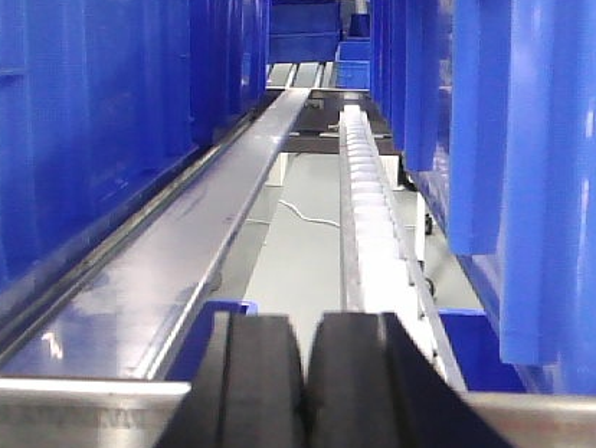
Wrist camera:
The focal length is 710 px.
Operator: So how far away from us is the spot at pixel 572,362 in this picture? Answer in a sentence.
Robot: The depth is 19.8 cm.
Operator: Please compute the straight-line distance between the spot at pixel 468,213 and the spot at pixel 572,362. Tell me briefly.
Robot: Around 10.3 cm, point to point.
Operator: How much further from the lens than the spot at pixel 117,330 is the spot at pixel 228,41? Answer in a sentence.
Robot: It's 41.8 cm farther away.
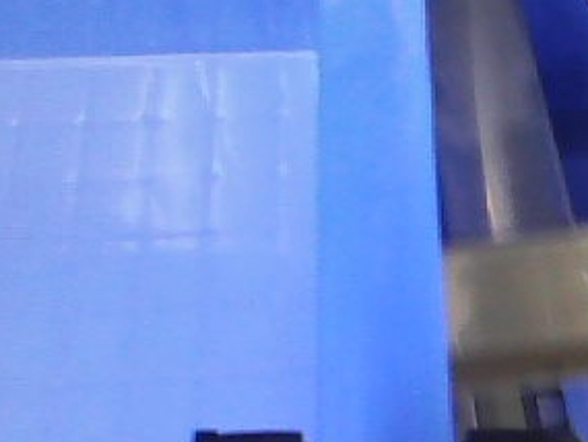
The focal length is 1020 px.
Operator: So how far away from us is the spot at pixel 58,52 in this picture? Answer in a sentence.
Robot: The depth is 33.1 cm.
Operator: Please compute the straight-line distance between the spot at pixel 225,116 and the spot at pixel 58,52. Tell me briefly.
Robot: Around 5.7 cm, point to point.
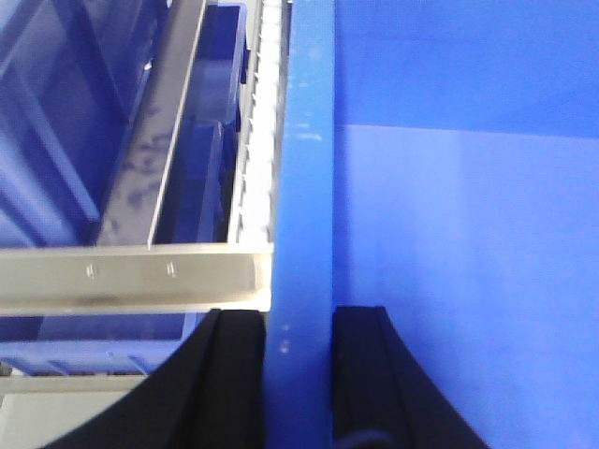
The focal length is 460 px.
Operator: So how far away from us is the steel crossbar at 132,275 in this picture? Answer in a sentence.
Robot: The depth is 33.9 cm.
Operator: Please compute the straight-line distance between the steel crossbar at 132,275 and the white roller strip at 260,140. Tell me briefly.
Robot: Around 15.3 cm, point to point.
